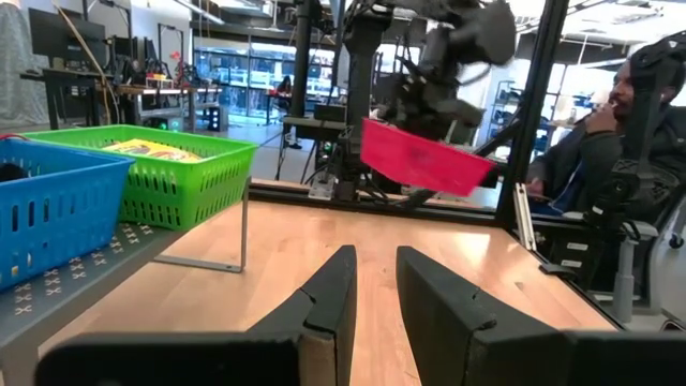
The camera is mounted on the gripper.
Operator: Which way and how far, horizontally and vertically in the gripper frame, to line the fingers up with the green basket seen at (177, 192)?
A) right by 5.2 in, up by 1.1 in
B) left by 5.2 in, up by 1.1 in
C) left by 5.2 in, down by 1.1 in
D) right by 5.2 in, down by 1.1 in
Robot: C
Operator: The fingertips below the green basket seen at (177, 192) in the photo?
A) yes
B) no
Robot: A
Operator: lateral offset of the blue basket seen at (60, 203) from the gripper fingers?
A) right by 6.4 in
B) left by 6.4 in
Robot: B
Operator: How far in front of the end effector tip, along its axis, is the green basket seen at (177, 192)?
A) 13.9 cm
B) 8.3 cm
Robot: A
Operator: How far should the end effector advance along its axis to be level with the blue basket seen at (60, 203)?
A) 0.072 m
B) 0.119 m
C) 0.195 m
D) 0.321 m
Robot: A
